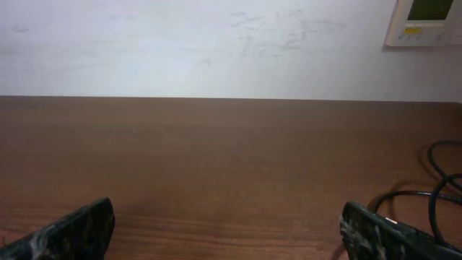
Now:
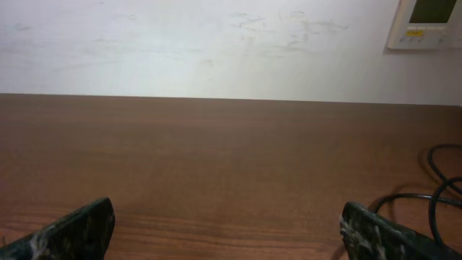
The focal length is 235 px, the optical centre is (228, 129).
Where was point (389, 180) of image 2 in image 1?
[389, 178]
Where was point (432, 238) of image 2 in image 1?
[432, 235]
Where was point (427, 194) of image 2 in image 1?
[427, 191]
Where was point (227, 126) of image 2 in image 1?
[226, 126]
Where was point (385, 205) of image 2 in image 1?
[385, 203]
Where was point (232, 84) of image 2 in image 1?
[231, 83]
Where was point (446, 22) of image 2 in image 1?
[444, 18]
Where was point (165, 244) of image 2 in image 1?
[166, 244]
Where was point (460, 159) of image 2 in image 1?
[459, 156]
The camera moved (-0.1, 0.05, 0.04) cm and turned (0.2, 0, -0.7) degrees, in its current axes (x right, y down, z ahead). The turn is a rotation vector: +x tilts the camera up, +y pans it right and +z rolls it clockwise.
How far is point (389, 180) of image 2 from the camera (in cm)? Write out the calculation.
In image 1: (389, 178)
Lens distortion: small
With the camera's turn undone = (389, 178) rotated by (-0.2, 0, 0.7) degrees = (389, 181)
Shift in y = 181 - 180 = 1 px, too small to triangulate
Estimated depth ≈ 35.6 cm
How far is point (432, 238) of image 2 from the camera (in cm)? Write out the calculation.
In image 1: (432, 235)
Lens distortion: small
With the camera's turn undone = (432, 235) rotated by (-0.2, 0, 0.7) degrees = (431, 238)
Shift in x = 431 - 432 = -1 px, too small to triangulate
Estimated depth ≈ 27.2 cm
